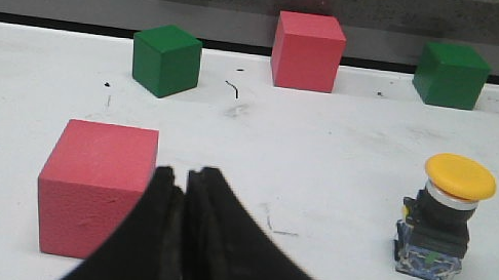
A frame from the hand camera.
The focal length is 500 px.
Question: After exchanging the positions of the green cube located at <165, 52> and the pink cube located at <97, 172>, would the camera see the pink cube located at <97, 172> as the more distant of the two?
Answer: Yes.

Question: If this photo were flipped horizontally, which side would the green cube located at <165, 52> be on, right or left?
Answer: Right.

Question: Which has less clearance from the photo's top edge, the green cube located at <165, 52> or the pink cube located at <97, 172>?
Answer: The green cube.

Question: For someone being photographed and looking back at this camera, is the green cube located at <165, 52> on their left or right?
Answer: Right.

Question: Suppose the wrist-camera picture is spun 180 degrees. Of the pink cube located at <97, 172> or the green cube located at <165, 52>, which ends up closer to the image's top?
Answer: The pink cube.

